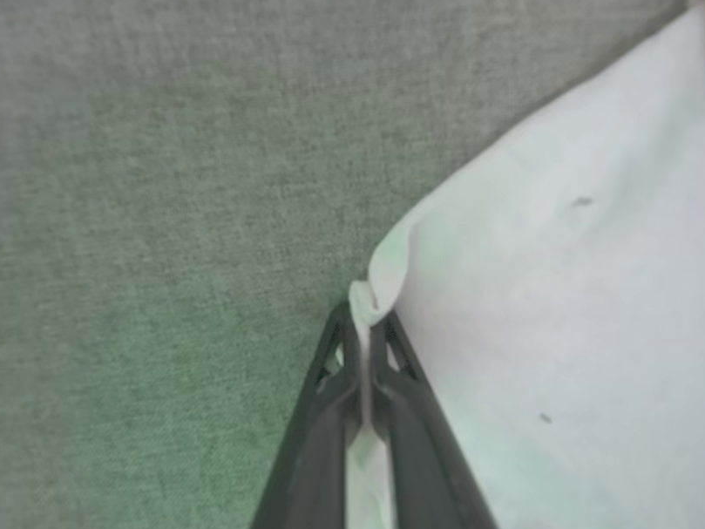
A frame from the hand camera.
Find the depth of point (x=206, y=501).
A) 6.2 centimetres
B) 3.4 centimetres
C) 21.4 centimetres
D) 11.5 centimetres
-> D)
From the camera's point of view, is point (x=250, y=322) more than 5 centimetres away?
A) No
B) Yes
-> B)
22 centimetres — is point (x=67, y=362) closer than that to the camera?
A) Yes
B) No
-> A)
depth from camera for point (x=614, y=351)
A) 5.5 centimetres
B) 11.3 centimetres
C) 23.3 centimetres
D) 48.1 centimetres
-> B)
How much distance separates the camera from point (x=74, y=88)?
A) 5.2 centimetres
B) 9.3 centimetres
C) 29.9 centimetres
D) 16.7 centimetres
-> B)
